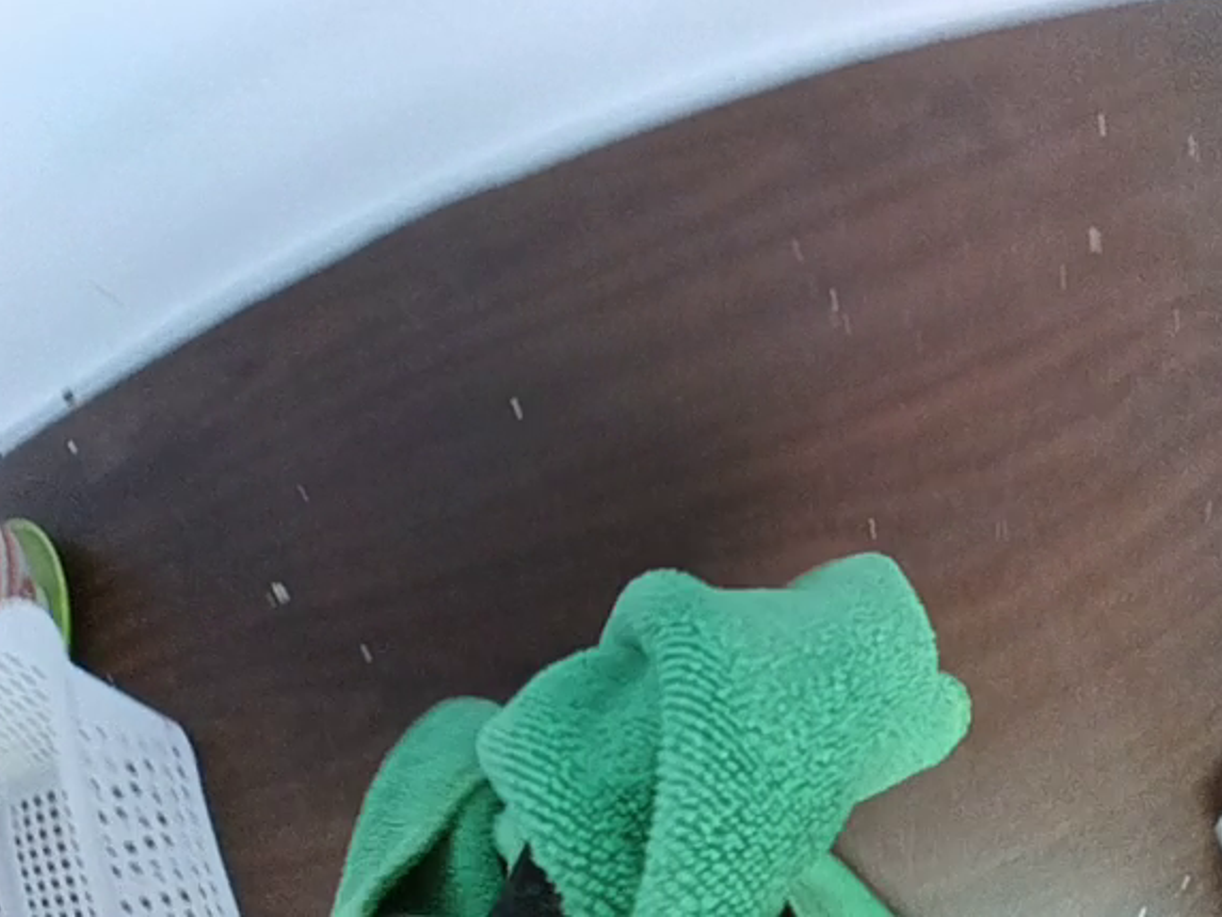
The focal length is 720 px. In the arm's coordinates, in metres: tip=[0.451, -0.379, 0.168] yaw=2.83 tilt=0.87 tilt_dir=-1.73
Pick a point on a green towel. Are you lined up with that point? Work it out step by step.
Green towel: pixel (681, 768)
Going straight down, the gripper lands at: (719, 761)
Gap right in the picture ~ 0.008 m (as if seen from straight overhead; perspective puts the point's pixel left of the landing spot)
Gap up in the picture ~ 0.005 m
Picture right, in the arm's axes = (cos(yaw), sin(yaw)) = (cos(2.83), sin(2.83)) = (-0.952, 0.307)
Picture up, in the arm's axes = (-sin(yaw), cos(yaw)) = (-0.307, -0.952)
Move = gap right * picture right + gap up * picture up = 0.008 * (-0.952, 0.307) + 0.005 * (-0.307, -0.952) = (-0.009, -0.002) m
New position = tip + move = (0.451, -0.379) + (-0.009, -0.002) = (0.442, -0.381) m
Distance to move = sqrt((-0.009)**2 + (-0.002)**2) = 0.009 m
Lined up (within 0.02 m)? 0.009 < 0.02, so yes
